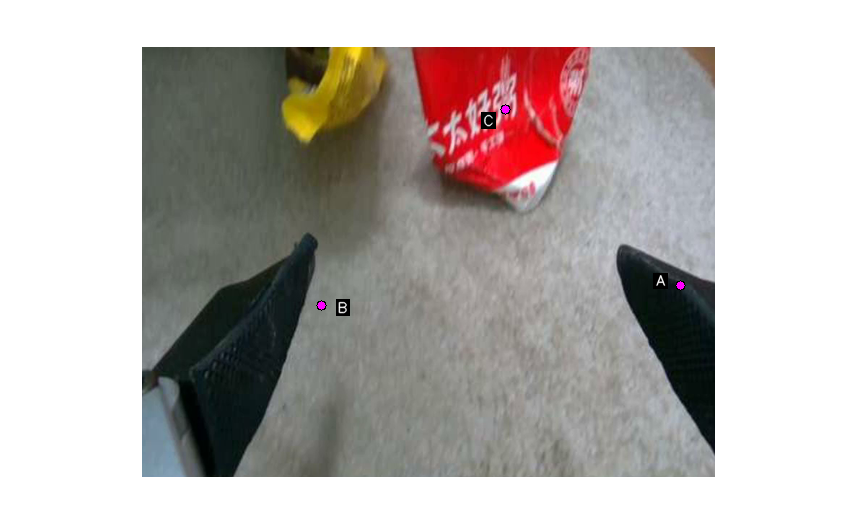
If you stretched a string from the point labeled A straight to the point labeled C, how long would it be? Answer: 0.174 m
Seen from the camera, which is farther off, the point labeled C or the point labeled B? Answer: the point labeled C
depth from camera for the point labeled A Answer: 0.088 m
